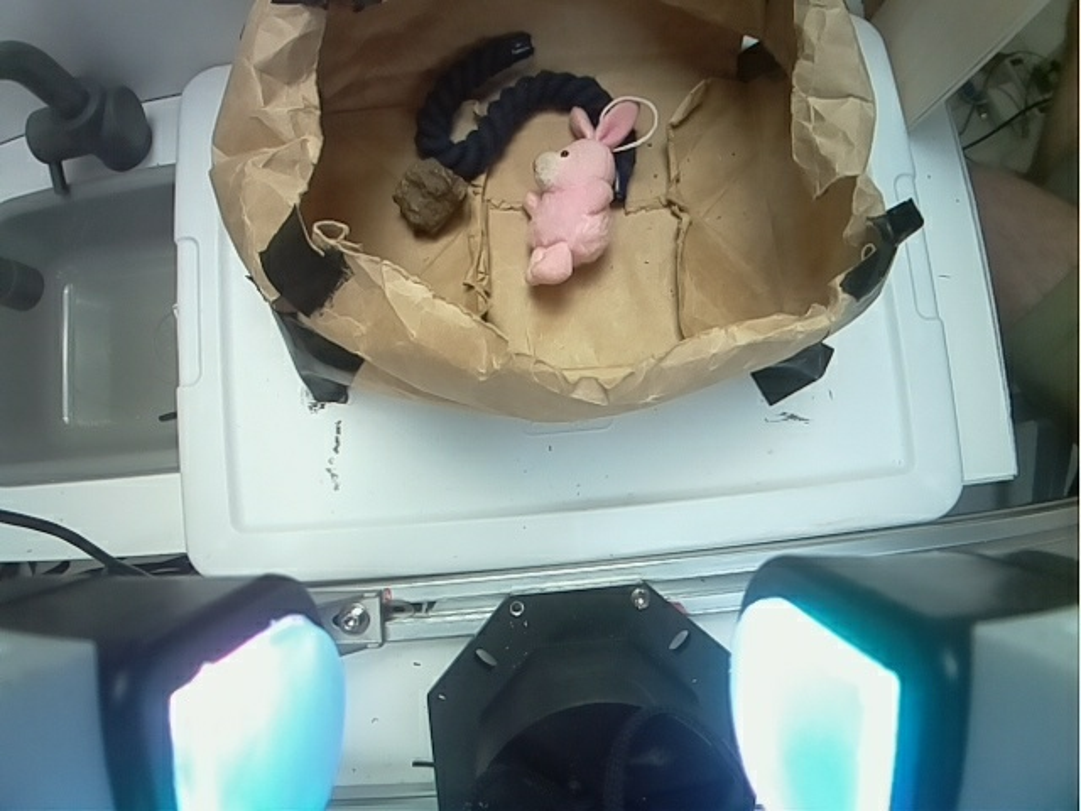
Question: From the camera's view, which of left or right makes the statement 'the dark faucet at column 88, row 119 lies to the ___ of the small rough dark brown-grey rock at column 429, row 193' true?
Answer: left

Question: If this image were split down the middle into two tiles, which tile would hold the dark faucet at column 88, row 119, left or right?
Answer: left

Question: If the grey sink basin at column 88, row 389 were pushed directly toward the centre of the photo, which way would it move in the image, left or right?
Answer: right

